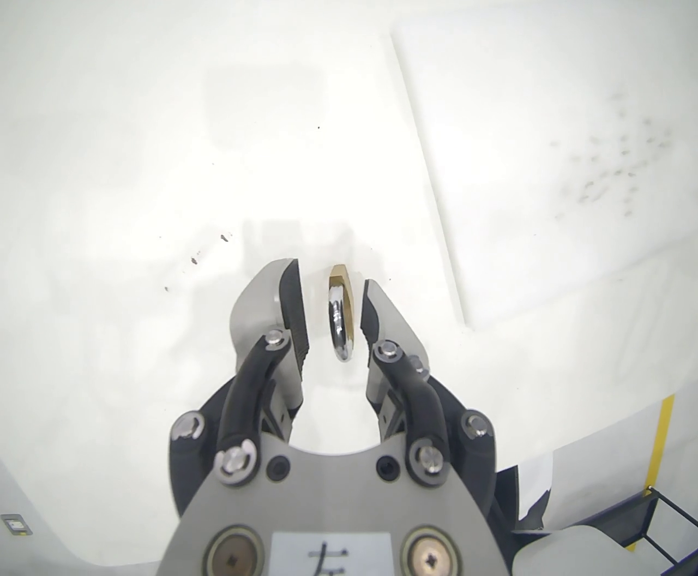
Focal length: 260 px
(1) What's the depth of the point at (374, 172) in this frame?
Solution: About 16.1 centimeters
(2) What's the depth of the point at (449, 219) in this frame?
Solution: About 17.3 centimeters
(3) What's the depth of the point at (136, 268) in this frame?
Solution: About 15.8 centimeters
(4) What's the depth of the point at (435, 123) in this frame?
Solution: About 15.8 centimeters
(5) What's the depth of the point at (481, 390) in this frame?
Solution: About 21.2 centimeters
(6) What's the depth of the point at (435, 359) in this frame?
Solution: About 19.9 centimeters
